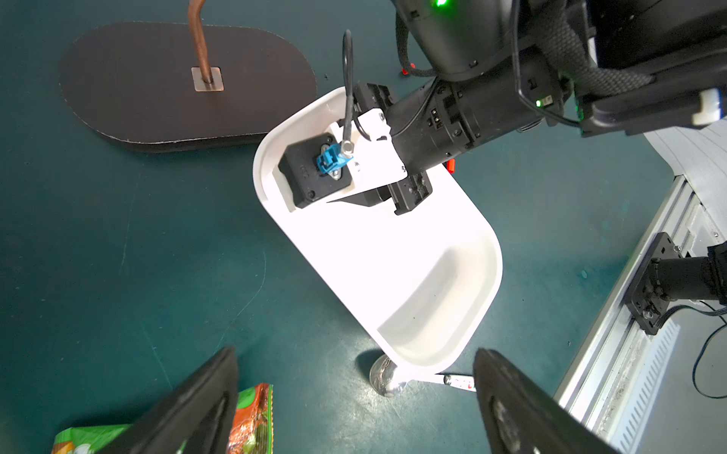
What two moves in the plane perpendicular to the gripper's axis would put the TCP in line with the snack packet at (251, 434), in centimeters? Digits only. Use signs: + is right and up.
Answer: [-7.7, -12.0]
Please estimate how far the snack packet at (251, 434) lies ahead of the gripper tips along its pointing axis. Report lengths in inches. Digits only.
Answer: 1.4
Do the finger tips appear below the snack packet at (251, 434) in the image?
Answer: no
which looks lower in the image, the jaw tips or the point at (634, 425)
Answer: the point at (634, 425)
